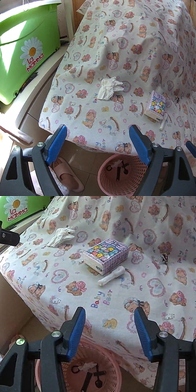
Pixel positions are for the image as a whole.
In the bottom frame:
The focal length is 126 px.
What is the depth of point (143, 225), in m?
0.256
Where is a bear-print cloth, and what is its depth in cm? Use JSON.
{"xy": [151, 200], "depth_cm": 21.9}
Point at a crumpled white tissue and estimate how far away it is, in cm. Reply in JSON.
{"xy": [62, 236], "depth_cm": 28.4}
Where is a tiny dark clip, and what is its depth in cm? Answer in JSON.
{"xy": [164, 258], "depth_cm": 23.8}
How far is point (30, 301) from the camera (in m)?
0.259
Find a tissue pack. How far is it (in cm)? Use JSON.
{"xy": [106, 255], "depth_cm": 20.9}
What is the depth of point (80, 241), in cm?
29.5
